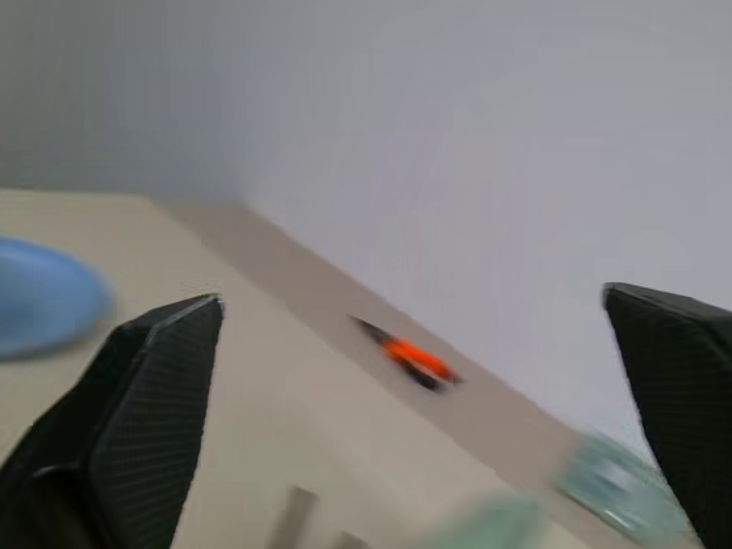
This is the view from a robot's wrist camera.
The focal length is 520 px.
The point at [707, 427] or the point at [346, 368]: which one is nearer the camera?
point at [707, 427]
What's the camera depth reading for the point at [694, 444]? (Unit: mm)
74
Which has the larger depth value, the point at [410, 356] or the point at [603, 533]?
point at [410, 356]
